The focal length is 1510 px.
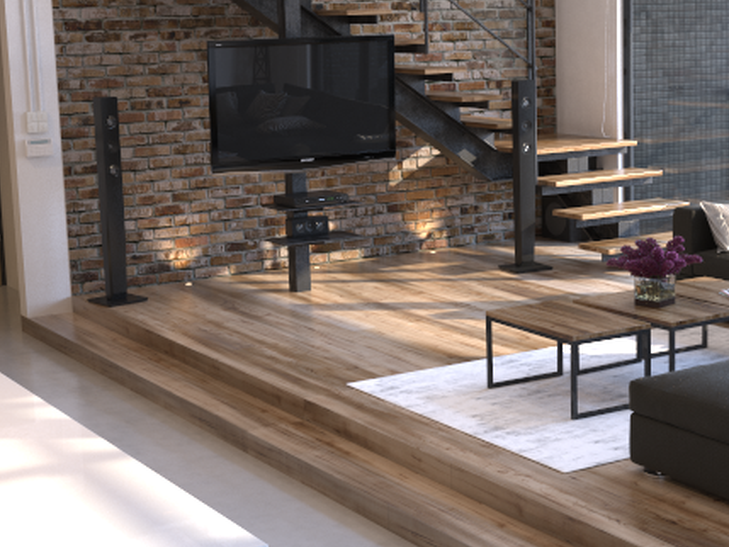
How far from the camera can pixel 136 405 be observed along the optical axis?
7.42m

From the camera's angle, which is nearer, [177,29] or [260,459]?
[260,459]

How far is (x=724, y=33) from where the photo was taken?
9338 millimetres

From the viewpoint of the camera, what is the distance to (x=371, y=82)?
896cm

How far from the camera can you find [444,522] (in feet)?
17.3

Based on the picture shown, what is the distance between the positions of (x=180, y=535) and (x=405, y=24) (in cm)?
758

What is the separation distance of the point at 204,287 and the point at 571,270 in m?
2.30

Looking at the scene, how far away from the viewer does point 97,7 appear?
9.07 metres

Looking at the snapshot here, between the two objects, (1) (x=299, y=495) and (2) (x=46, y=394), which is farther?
(2) (x=46, y=394)

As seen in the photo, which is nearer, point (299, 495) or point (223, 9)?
point (299, 495)

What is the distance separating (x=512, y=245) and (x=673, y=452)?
5.42 metres

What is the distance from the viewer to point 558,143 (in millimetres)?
10073

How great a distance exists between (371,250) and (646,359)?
4189 mm

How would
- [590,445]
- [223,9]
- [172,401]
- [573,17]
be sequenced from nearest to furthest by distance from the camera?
1. [590,445]
2. [172,401]
3. [223,9]
4. [573,17]

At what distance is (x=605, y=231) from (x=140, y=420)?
3849 mm

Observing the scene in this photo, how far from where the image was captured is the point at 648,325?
244 inches

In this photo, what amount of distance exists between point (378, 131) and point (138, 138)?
148 centimetres

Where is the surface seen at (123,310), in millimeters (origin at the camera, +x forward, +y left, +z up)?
(8742, 1378, -208)

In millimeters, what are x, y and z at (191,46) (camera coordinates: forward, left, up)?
(9391, 1068, 1405)

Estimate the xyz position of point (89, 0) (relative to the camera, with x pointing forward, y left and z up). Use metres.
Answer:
(9.04, 1.63, 1.62)

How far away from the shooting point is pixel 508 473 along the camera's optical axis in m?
5.46

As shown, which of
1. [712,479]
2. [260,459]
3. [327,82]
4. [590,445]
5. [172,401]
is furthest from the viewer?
[327,82]

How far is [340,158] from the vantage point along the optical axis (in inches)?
352
